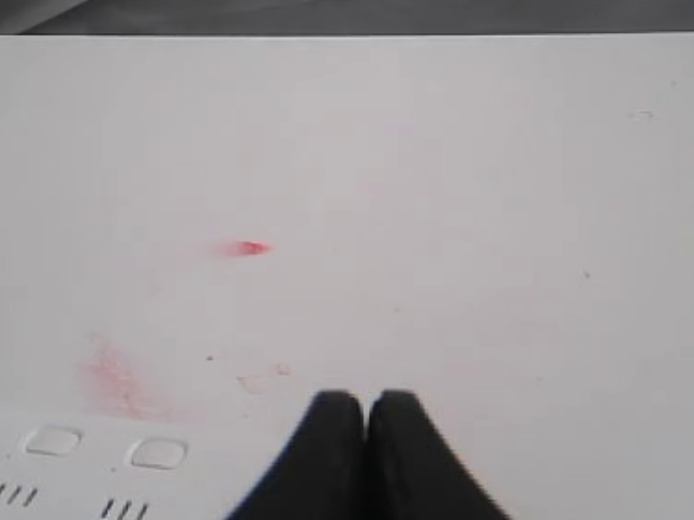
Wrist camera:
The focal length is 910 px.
Question: What is the distance between the camera and point column 379, row 424, in mm?
Answer: It's about 107 mm away.

Question: How far off is point column 637, row 364 from whoever took this picture, in mm?
Answer: 369 mm from the camera.

Question: Please tell me the depth of point column 392, row 342 as seen from the camera. Report lengths in mm.
Answer: I'd estimate 398 mm.

